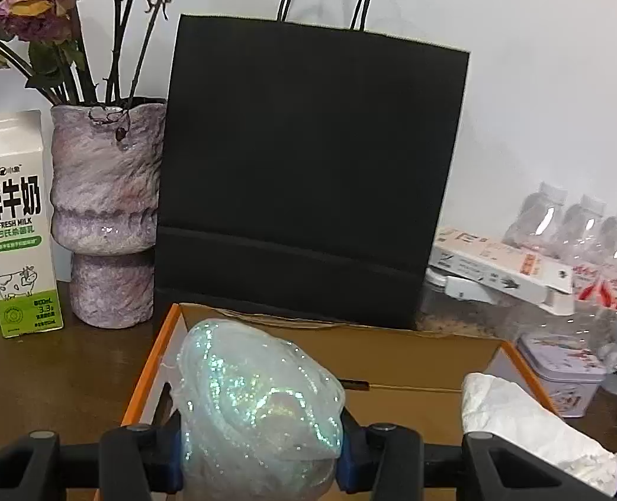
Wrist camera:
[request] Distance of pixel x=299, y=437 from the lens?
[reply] 11 centimetres
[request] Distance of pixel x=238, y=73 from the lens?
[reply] 35 centimetres
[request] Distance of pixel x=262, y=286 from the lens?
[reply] 41 centimetres
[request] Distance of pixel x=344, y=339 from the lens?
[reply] 40 centimetres
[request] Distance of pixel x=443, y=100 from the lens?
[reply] 34 centimetres
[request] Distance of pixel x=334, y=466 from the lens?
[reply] 11 centimetres
